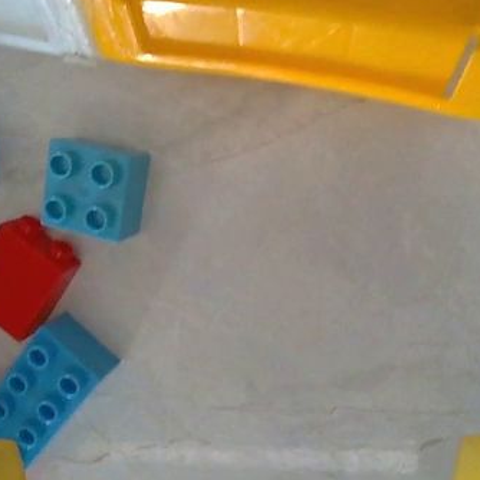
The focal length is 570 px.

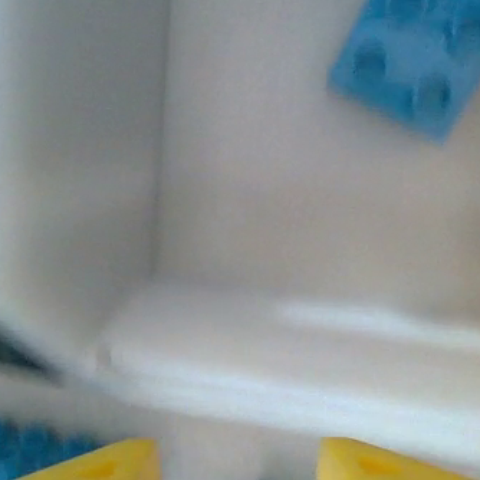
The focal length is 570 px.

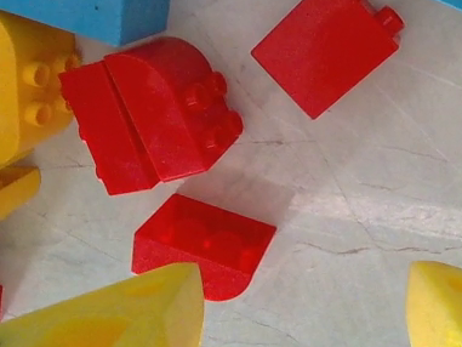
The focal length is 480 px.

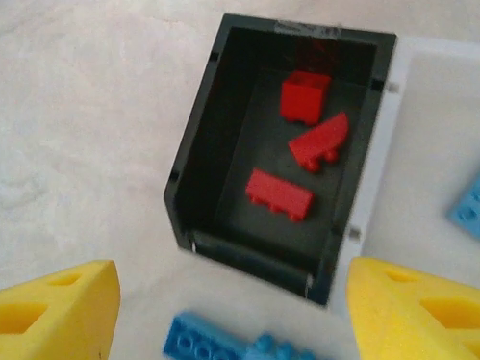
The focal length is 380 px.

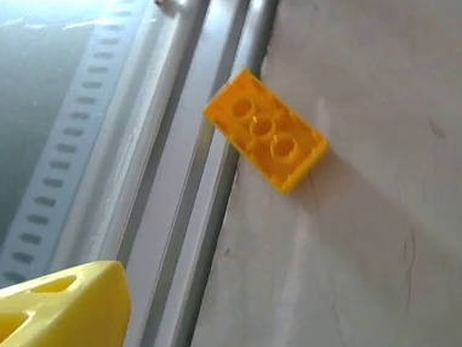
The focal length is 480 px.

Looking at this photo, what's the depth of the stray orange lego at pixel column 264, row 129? Approximately 23.2 cm.
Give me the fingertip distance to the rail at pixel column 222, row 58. I'd put it at 20.6 cm.
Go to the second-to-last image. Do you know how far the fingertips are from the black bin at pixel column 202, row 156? About 18.9 cm from the black bin at pixel column 202, row 156.
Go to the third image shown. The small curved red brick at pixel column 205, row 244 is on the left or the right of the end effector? Left, judging by the image.
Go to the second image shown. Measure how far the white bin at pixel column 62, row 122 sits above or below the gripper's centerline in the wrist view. Approximately 4.6 cm up.
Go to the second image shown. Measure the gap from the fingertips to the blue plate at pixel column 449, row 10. That's about 10.6 cm.
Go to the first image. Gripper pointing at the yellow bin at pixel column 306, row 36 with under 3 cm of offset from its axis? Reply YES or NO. NO
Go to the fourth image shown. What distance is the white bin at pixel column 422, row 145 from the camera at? Roughly 28.0 cm.
